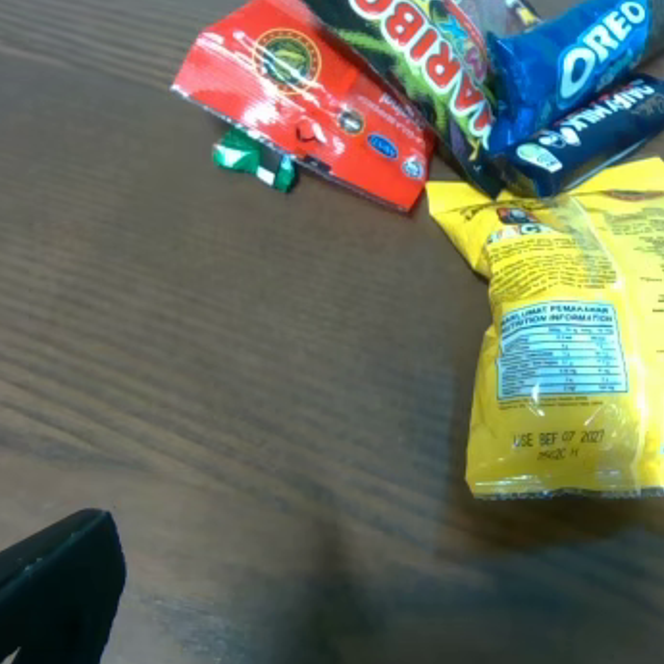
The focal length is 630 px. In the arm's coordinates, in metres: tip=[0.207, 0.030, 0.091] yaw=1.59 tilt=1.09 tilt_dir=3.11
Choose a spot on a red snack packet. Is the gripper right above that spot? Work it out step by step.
Red snack packet: at (268, 74)
Spot straight below the gripper: (364, 652)
Error right in the picture ~ -0.053 m
Error up in the picture ~ 0.211 m
Picture right, in the arm's axes = (cos(yaw), sin(yaw)) = (cos(1.59), sin(1.59)) = (-0.019, 1.000)
Picture up, in the arm's axes = (-sin(yaw), cos(yaw)) = (-1.000, -0.019)
Move = error right * picture right + error up * picture up = -0.053 * (-0.019, 1.000) + 0.211 * (-1.000, -0.019) = (-0.210, -0.057) m
New position = tip + move = (0.207, 0.030) + (-0.210, -0.057) = (-0.003, -0.027) m
Distance to move = sqrt((-0.210)**2 + (-0.057)**2) = 0.218 m
Lined up (within 0.02 m)? 0.218 >= 0.02, so no
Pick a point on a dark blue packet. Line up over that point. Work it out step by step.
Dark blue packet: at (593, 139)
Spot straight below the gripper: (364, 652)
Error right in the picture ~ 0.093 m
Error up in the picture ~ 0.207 m
Picture right, in the arm's axes = (cos(yaw), sin(yaw)) = (cos(1.59), sin(1.59)) = (-0.019, 1.000)
Picture up, in the arm's axes = (-sin(yaw), cos(yaw)) = (-1.000, -0.019)
Move = error right * picture right + error up * picture up = 0.093 * (-0.019, 1.000) + 0.207 * (-1.000, -0.019) = (-0.209, 0.089) m
New position = tip + move = (0.207, 0.030) + (-0.209, 0.089) = (-0.002, 0.119) m
Distance to move = sqrt((-0.209)**2 + 0.089**2) = 0.227 m
Lined up to begin with (within 0.02 m)? 0.227 >= 0.02, so no
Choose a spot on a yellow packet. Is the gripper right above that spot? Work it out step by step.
Yellow packet: at (622, 408)
Spot straight below the gripper: (364, 652)
Error right in the picture ~ 0.074 m
Error up in the picture ~ 0.064 m
Picture right, in the arm's axes = (cos(yaw), sin(yaw)) = (cos(1.59), sin(1.59)) = (-0.019, 1.000)
Picture up, in the arm's axes = (-sin(yaw), cos(yaw)) = (-1.000, -0.019)
Move = error right * picture right + error up * picture up = 0.074 * (-0.019, 1.000) + 0.064 * (-1.000, -0.019) = (-0.065, 0.073) m
New position = tip + move = (0.207, 0.030) + (-0.065, 0.073) = (0.142, 0.103) m
Distance to move = sqrt((-0.065)**2 + 0.073**2) = 0.098 m
Lined up (within 0.02 m)? 0.098 >= 0.02, so no
